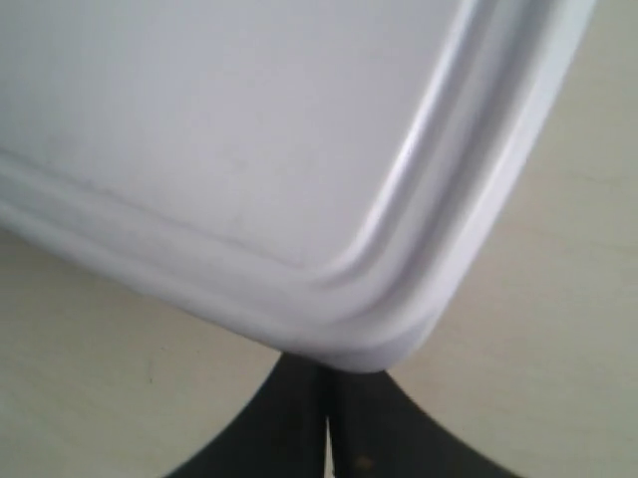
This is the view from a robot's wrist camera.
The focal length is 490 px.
The camera depth at the spot at pixel (579, 122) is 13 cm.
Between the spot at pixel (196, 333) and the spot at pixel (579, 122), the distance is 13 cm.
The distance between the camera and the spot at pixel (404, 455) comes out to 6 cm.
The spot at pixel (196, 333) is at a depth of 17 cm.
